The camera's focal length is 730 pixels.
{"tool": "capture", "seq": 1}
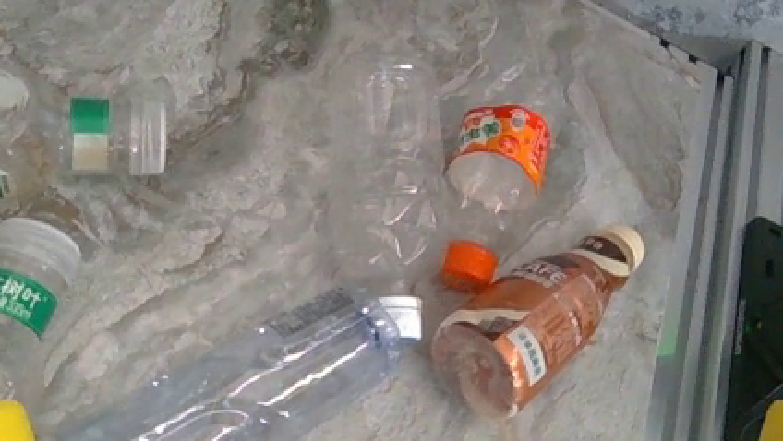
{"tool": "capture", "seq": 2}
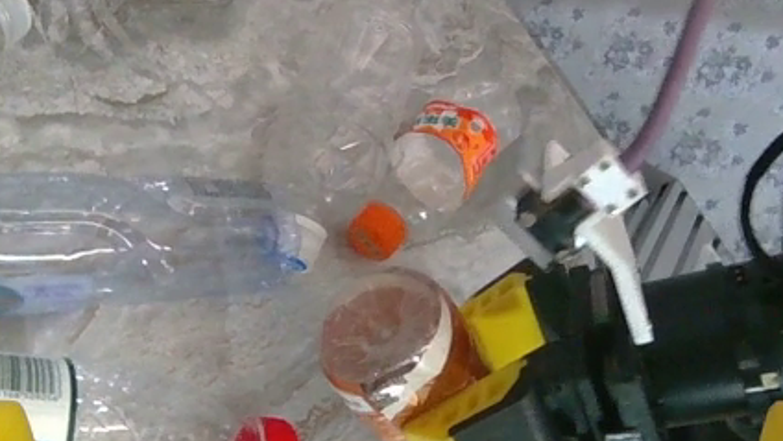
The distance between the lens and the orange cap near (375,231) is 40.7 cm.
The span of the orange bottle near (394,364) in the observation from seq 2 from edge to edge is 5.7 cm.
